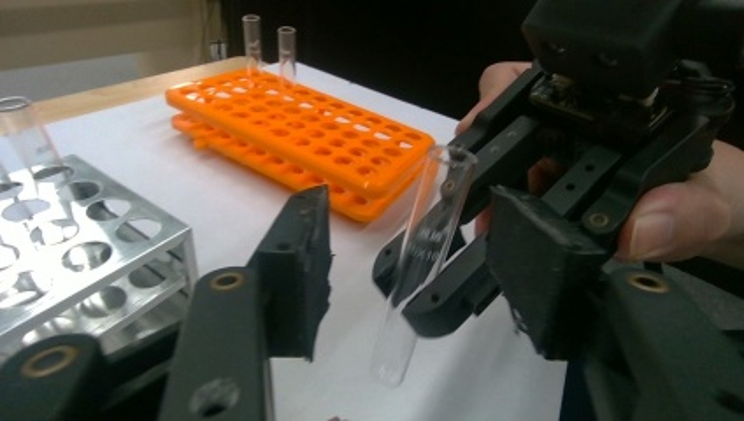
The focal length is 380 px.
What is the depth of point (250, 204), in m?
0.325
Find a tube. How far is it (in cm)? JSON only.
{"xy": [444, 179], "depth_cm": 11.2}
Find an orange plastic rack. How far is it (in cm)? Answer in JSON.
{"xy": [295, 134], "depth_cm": 33.4}
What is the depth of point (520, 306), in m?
0.083
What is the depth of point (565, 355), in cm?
7.4
